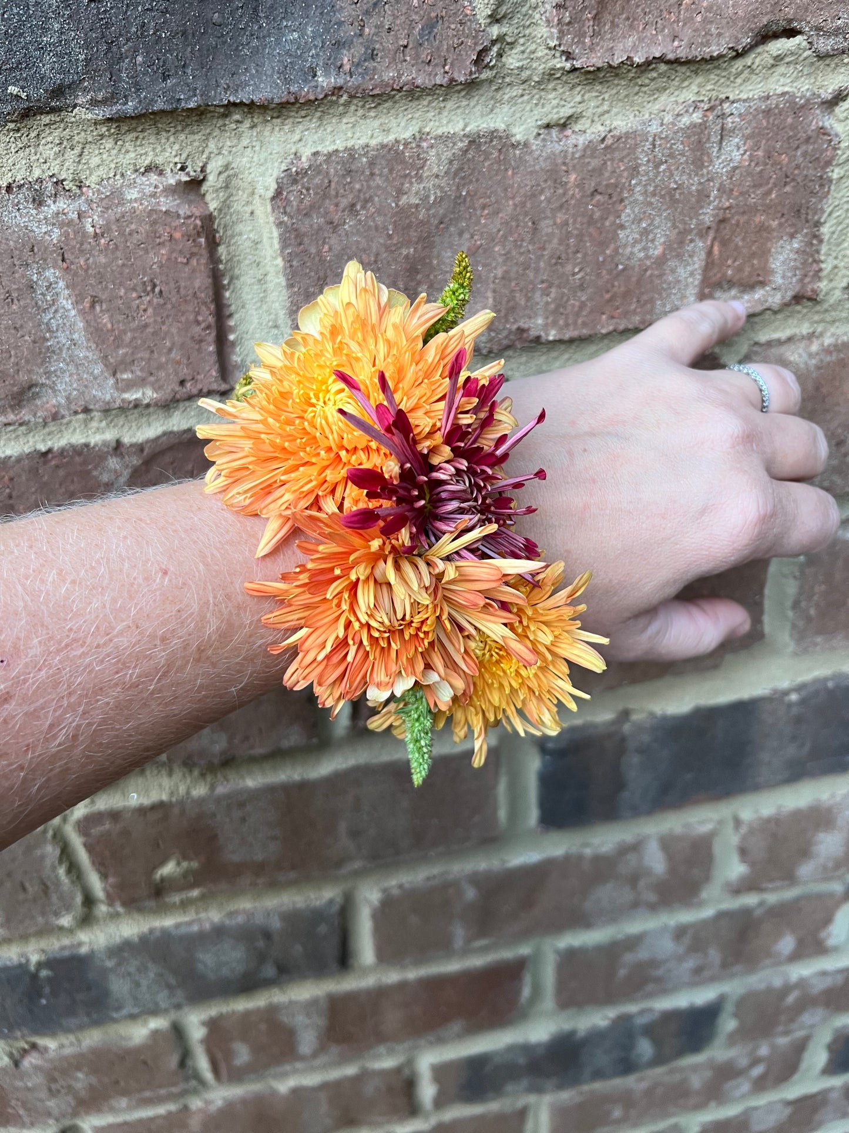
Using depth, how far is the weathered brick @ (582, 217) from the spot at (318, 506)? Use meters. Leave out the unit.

0.146

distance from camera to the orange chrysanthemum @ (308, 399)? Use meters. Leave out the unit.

0.264

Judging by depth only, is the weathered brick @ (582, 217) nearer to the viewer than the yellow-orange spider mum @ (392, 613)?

Nope

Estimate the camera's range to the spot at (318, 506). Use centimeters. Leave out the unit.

26.8

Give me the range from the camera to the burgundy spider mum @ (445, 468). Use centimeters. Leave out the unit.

26.0

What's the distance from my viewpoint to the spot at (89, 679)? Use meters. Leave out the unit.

0.269

